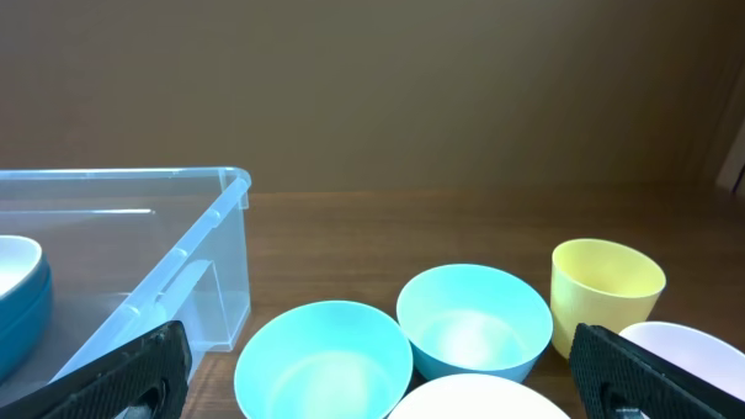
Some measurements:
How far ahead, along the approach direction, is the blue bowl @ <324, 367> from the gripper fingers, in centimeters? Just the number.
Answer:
16.0
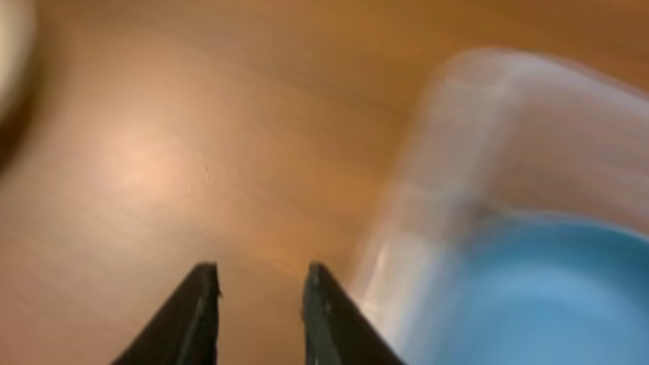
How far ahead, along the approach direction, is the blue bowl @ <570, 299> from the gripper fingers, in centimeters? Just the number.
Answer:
13.2
